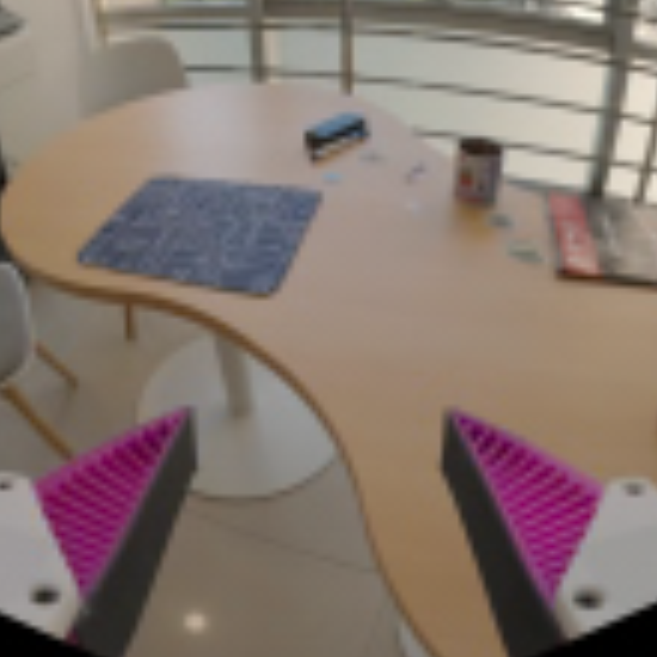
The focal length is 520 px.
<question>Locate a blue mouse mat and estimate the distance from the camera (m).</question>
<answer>206,235, 0.706 m</answer>
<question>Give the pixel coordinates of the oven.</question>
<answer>Oven not found</answer>
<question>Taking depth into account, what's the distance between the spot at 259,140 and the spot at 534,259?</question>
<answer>0.565 m</answer>
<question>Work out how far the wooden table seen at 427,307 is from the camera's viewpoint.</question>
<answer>0.599 m</answer>
